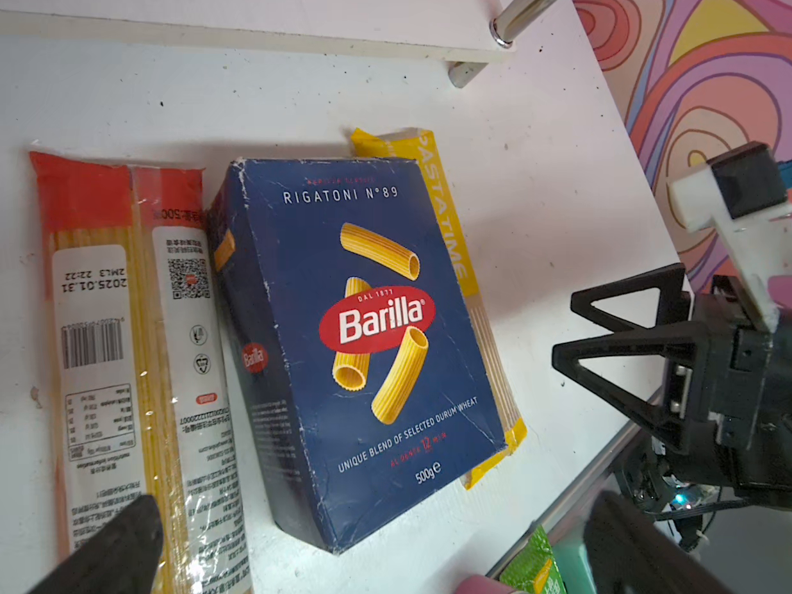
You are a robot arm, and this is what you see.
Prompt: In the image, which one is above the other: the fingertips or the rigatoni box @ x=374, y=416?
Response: the rigatoni box @ x=374, y=416

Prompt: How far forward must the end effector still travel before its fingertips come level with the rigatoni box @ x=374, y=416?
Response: 12.0 centimeters

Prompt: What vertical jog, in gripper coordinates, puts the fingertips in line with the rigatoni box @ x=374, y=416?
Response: down 8.4 centimeters

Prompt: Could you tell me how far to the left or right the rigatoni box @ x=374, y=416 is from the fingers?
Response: right 0.4 centimeters

